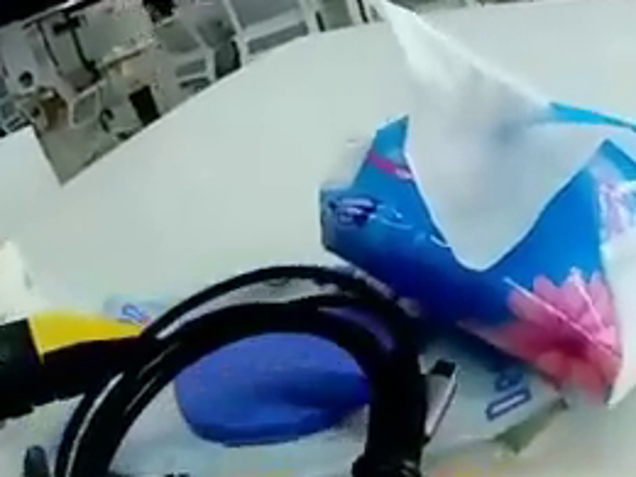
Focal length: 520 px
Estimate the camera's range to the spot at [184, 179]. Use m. 0.486 meters.
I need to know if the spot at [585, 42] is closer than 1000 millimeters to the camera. Yes.
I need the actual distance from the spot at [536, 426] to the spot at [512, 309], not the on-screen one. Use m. 0.049 meters.
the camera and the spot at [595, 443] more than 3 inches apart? Yes.
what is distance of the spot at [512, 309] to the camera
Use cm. 14.5 centimeters.
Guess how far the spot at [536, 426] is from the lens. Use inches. 6.2 inches.
